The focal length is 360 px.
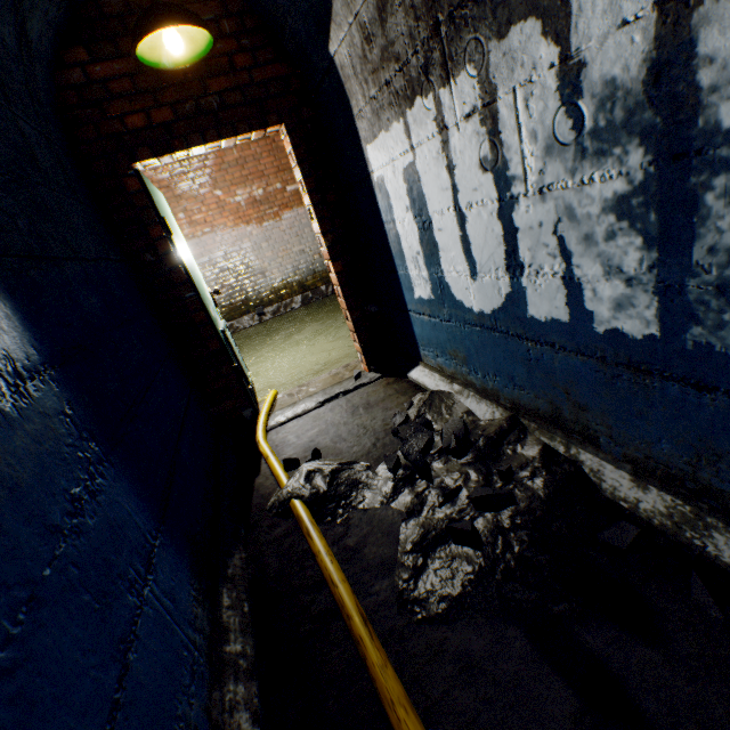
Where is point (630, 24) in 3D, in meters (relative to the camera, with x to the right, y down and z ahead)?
(0.65, -0.83, 0.89)

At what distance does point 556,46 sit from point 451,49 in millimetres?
506

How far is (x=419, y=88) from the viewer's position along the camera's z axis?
5.47ft

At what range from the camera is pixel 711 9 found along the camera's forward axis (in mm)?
764

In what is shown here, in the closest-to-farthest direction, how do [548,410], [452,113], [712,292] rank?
1. [712,292]
2. [452,113]
3. [548,410]

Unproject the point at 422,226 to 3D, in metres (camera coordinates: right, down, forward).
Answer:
(0.34, -0.81, 2.12)

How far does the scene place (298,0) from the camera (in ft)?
7.01

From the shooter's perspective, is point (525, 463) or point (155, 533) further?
point (525, 463)

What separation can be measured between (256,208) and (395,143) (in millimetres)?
5847

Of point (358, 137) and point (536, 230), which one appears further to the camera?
point (358, 137)

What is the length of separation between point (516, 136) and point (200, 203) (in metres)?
6.82

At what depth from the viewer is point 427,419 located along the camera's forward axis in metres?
2.35

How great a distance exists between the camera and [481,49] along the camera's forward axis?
4.24 ft

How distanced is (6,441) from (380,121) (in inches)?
86.0

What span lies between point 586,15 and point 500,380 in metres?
1.50

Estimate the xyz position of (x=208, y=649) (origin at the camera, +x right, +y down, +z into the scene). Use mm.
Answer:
(-544, 987, 1266)

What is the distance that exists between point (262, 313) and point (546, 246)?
268 inches

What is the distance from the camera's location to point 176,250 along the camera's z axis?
272 cm

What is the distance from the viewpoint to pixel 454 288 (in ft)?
6.84

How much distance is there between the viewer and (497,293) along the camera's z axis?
1.76 meters

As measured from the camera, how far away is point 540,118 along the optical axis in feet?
3.94

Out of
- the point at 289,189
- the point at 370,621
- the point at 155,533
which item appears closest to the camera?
the point at 155,533

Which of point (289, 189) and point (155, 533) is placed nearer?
point (155, 533)
